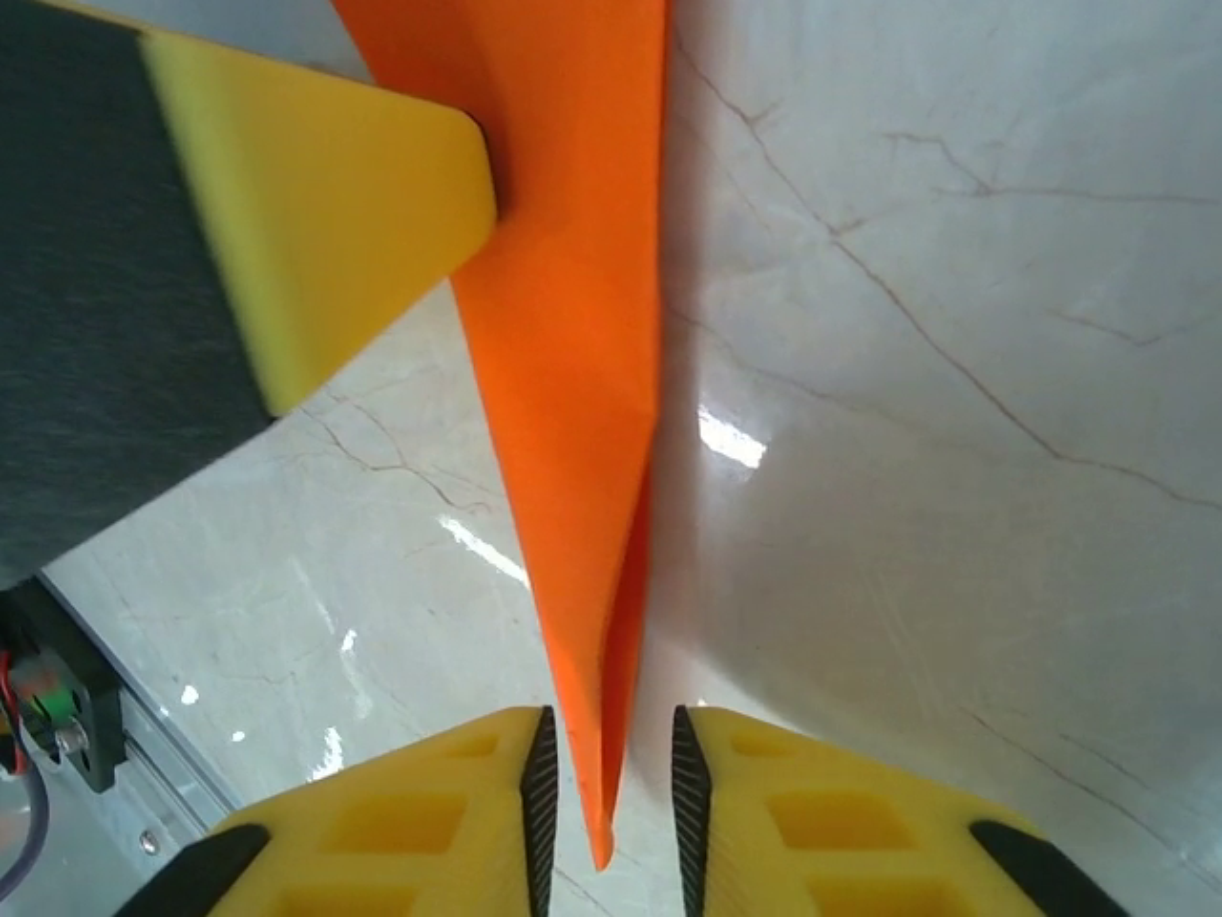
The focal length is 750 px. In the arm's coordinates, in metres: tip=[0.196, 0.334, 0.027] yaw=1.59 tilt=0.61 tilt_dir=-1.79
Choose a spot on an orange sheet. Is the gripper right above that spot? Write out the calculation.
Orange sheet: at (562, 81)
Going straight down, the gripper lands at: (685, 672)
Error right in the picture ≈ -0.015 m
Error up in the picture ≈ 0.077 m
Picture right, in the arm's axes = (cos(yaw), sin(yaw)) = (cos(1.59), sin(1.59)) = (-0.019, 1.000)
Picture up, in the arm's axes = (-sin(yaw), cos(yaw)) = (-1.000, -0.019)
Move = error right × picture right + error up × picture up = -0.015 × (-0.019, 1.000) + 0.077 × (-1.000, -0.019) = (-0.077, -0.016) m
Target = tip + move = (0.196, 0.334) + (-0.077, -0.016) = (0.119, 0.318) m
Distance to move = √((-0.077)² + (-0.016)²) = 0.079 m
Lined up (within 0.02 m)? 0.079 ≥ 0.02, so no
